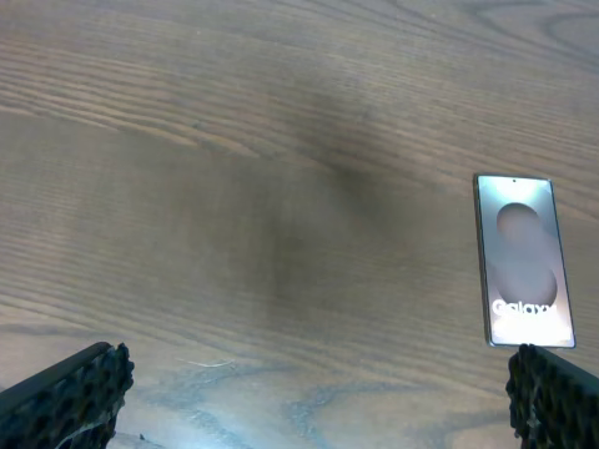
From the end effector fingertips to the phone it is 13.5 inches.
